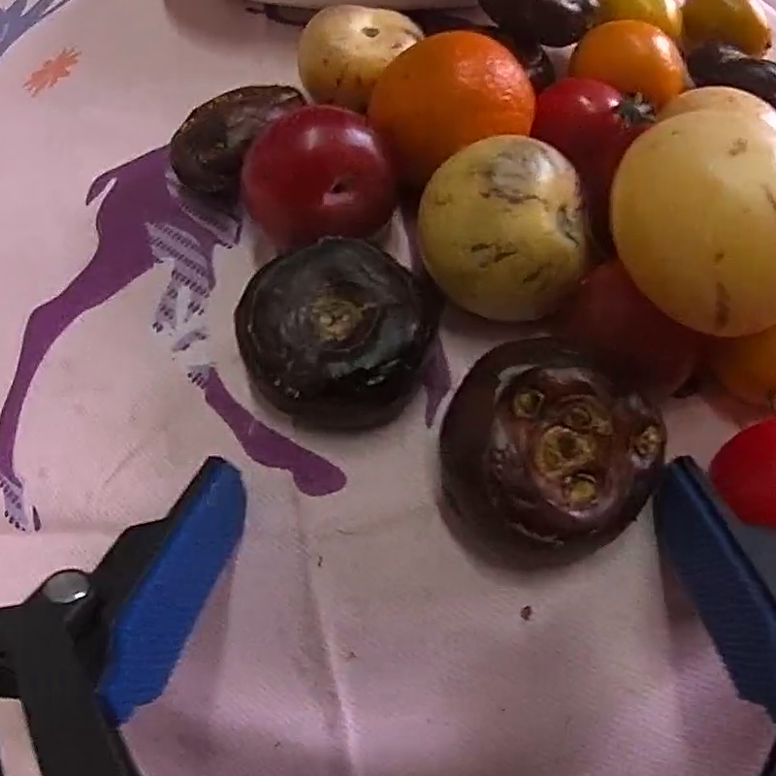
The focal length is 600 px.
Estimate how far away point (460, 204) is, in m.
0.122
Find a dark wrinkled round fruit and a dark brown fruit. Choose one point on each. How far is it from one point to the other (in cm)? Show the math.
Dark wrinkled round fruit: at (336, 325), depth ≈ 11.9 cm
Dark brown fruit: at (211, 145), depth ≈ 14.6 cm
Difference in the image plane ≈ 6.2 cm
Depth difference = 14.6 − 11.9 = 2.7 cm
Straight-line distance = √(difference in the image plane² + depth difference²) = √(6.2² + 2.7²) = 6.8 cm
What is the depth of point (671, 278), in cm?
9.4
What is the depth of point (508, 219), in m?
0.118
